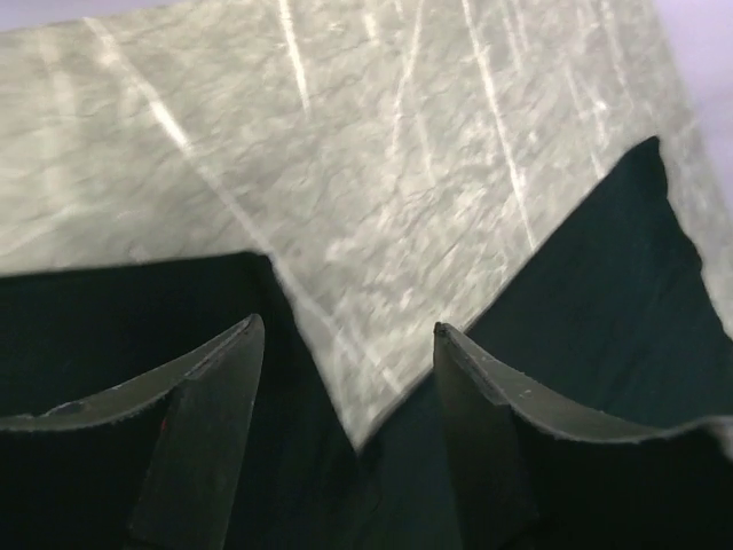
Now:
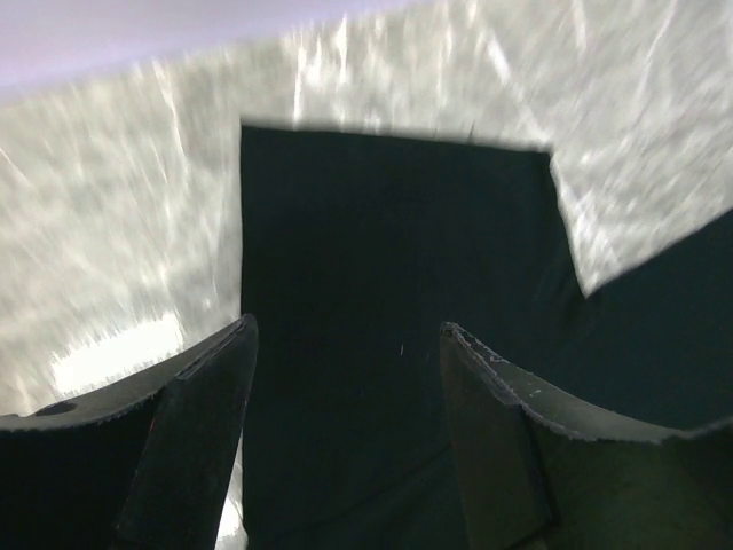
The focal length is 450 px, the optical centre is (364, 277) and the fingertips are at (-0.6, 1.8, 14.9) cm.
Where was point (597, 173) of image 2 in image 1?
[351, 270]
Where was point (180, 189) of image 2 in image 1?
out of view
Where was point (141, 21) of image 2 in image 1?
out of view
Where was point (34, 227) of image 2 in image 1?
out of view
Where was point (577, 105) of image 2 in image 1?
[309, 182]
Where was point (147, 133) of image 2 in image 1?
out of view
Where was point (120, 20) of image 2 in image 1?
out of view
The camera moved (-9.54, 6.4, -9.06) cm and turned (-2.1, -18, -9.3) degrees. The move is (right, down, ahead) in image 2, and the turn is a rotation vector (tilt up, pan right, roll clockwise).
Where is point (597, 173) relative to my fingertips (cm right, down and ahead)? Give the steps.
Same point in image 1: (351, 270)
Lens distortion: small
Corrected for the turn = (351, 270) rotated by (2.1, 18, 9.3) degrees = (498, 263)
Parallax in x = 498 - 597 = -99 px
Pixels from centre = 498 - 364 = 134 px
Depth = (focal length × move right - pixels from centre × move ahead) / parallax = (450 × (-9.54) - 134 × (-9.06)) / (-99) = (-4293 - (-1214.04)) / (-99) = -3078.96 / (-99) = 31.1 cm
Right of the camera ≈ 16.3 cm
Down from the camera ≈ -7.3 cm
From the fingertips = (right, down, depth) - fingertips = (16.3, -7.3, 31.1) - (-0.6, 1.8, 14.9) = (16.9, -9.1, 16.2) cm
Would the fingertips close on that exact spot? no
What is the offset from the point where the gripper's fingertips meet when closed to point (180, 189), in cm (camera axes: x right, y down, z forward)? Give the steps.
Same point in image 1: out of view, so can't triangulate
Depth ≈ 22.9 cm
Right of the camera = (x - centre x) × depth / focal length = (180 - 364) × 22.9 / 450 = -9.4 cm
Down from the camera = (y - centre y) × depth / focal length = (189 - 277) × 22.9 / 450 = -4.5 cm
From the fingertips = (right, down, depth) - fingertips = (-9.4, -4.5, 22.9) - (-0.6, 1.8, 14.9) = (-8.8, -6.3, 8.0) cm
Would the fingertips close on that exact spot? no
